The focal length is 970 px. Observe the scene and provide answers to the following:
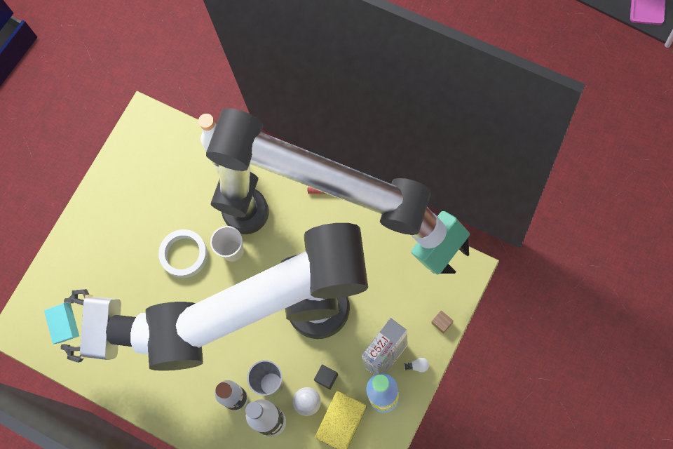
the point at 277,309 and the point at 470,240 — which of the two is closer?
the point at 277,309

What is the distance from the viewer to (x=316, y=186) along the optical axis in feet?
5.580

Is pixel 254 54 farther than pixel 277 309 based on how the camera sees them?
Yes

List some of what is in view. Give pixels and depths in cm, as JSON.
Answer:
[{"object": "sponge", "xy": [341, 421], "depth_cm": 192.9}, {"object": "box", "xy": [385, 348], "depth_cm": 182.3}]

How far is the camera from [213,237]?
201.9cm

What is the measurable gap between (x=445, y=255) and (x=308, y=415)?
1.395 ft

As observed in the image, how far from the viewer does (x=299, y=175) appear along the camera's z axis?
167.8 centimetres

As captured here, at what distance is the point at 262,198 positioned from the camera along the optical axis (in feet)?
6.811

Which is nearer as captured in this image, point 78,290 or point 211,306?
point 211,306

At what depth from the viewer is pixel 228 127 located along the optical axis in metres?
1.615

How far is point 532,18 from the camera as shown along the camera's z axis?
3.138 metres

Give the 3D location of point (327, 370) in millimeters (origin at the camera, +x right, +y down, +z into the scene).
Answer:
(-19, 297, 1958)

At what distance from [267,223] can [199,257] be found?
16.4 cm

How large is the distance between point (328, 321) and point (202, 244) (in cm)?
32.2

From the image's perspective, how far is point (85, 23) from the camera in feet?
10.698

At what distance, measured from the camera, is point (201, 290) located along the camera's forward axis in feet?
6.771

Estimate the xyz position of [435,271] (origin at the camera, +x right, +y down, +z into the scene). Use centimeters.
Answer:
(19.4, 9.2, 188.6)

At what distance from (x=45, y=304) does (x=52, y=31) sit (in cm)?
147.9
